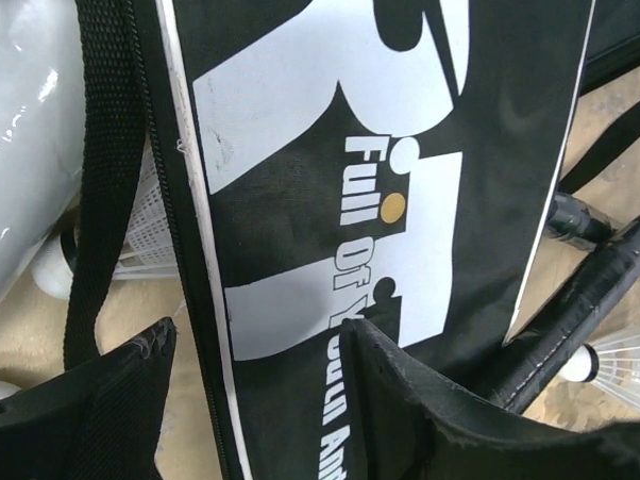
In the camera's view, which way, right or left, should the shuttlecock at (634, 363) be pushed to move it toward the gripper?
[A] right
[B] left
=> B
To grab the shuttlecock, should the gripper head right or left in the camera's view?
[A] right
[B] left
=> A
